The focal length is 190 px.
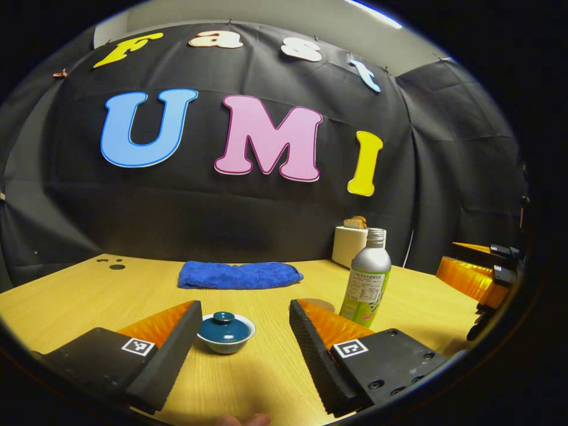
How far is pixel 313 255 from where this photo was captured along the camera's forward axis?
71.3 centimetres

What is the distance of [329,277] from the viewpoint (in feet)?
1.747

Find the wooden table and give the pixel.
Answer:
(254, 379)

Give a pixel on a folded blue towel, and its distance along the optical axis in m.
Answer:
(240,275), 0.458 m

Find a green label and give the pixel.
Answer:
(367, 283)

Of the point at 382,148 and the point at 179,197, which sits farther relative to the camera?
the point at 382,148

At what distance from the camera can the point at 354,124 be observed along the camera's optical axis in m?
0.697

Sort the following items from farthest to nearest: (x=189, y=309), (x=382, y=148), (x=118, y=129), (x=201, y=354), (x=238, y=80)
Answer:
(x=382, y=148) > (x=238, y=80) > (x=118, y=129) > (x=201, y=354) > (x=189, y=309)

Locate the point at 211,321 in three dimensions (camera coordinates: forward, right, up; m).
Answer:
(0.175, -0.078, -0.145)

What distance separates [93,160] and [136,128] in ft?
0.654

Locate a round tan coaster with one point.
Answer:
(323,304)

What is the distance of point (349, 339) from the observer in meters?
0.081

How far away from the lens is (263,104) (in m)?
0.567

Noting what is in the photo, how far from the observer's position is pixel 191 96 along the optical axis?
47.5 centimetres

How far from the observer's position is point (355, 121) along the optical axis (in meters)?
0.699

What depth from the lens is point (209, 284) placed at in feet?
1.281

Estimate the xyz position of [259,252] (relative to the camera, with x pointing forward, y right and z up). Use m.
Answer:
(0.633, -0.082, -0.156)

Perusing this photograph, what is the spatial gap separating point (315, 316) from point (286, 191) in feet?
1.754

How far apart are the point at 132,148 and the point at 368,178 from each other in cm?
87.5

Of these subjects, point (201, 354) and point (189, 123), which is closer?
point (201, 354)

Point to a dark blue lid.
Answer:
[225,332]

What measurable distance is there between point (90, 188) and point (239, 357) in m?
0.693
